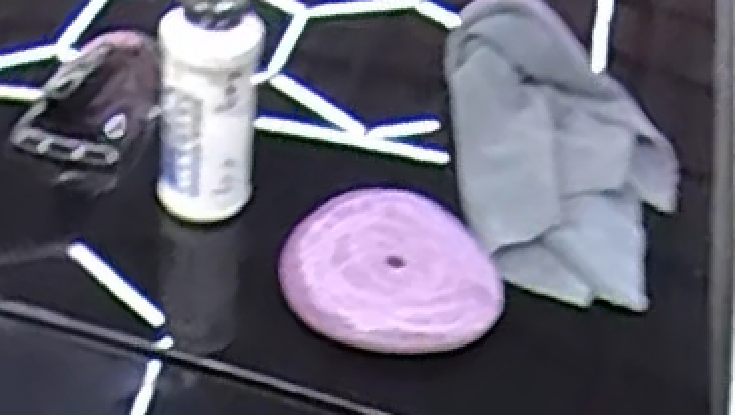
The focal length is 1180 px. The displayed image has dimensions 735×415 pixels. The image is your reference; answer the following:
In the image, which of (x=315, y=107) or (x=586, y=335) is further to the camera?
(x=315, y=107)

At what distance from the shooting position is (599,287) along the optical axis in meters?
0.832

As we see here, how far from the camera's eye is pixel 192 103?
772mm

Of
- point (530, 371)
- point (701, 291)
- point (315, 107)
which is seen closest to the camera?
point (530, 371)

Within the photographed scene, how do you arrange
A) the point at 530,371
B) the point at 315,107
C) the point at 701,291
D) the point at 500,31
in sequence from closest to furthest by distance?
the point at 530,371, the point at 701,291, the point at 500,31, the point at 315,107

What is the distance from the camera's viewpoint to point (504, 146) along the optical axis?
894 millimetres

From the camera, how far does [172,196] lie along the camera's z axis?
2.743 feet

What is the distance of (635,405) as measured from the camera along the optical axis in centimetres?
76.8

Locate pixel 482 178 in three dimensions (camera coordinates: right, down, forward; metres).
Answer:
(0.084, -0.021, 0.862)

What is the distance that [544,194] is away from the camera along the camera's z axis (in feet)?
2.857

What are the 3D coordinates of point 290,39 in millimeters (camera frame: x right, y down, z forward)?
(-159, -350, 2467)

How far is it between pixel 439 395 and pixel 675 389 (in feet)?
0.530

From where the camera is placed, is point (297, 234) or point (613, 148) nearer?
point (297, 234)

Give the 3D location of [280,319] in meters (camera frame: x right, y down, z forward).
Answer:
(-0.065, 0.084, 0.884)

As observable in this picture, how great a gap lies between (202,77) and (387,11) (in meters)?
1.833

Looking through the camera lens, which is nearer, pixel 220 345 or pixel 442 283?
pixel 442 283

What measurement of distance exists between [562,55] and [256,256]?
0.986 ft

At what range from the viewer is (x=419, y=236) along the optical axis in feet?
2.663

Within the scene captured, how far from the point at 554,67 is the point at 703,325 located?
0.251 metres

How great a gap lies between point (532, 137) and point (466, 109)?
0.067 m

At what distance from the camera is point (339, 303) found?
2.511 ft

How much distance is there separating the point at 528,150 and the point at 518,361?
7.46 inches

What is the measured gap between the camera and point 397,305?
766mm
